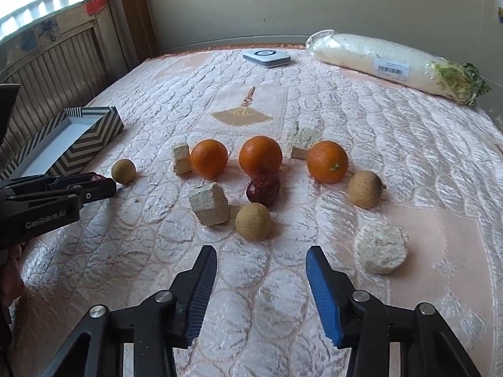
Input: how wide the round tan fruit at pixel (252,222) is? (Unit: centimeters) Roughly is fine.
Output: 2 cm.
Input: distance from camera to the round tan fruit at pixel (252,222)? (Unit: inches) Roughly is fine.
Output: 6 in.
